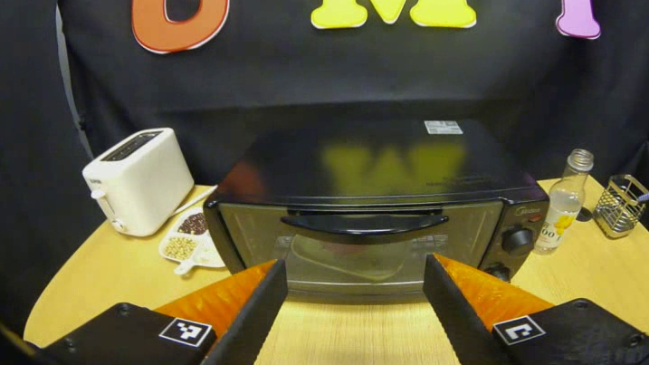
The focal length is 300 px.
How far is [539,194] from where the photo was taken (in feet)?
0.67

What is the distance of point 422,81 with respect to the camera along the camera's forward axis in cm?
50.4

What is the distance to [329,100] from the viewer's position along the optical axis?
0.55m

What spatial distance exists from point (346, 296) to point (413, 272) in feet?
0.28

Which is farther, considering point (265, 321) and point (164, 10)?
point (164, 10)

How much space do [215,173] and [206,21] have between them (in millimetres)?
398

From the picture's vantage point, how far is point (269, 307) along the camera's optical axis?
0.403 feet

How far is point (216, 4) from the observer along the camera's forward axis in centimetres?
45.6

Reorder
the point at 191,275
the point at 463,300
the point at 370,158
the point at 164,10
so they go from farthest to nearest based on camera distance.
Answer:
the point at 164,10
the point at 191,275
the point at 370,158
the point at 463,300

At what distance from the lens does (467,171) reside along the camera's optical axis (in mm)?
252

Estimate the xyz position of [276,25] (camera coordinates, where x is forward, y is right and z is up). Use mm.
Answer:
(477, -102, 336)

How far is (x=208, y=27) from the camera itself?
48.5 centimetres

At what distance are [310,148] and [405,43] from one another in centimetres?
33.2

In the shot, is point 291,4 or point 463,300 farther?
point 291,4

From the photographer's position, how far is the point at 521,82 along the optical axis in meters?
0.47

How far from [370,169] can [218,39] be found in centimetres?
46.6

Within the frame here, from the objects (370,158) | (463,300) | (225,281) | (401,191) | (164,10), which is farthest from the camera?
(164,10)

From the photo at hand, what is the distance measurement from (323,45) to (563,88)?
0.55 meters

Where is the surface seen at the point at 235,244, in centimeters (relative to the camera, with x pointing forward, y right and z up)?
(28.1, -9.1, -7.4)

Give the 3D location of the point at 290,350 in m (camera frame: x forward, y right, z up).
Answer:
(0.289, -0.047, -0.227)

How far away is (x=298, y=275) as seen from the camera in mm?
326

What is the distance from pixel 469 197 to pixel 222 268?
1.196ft
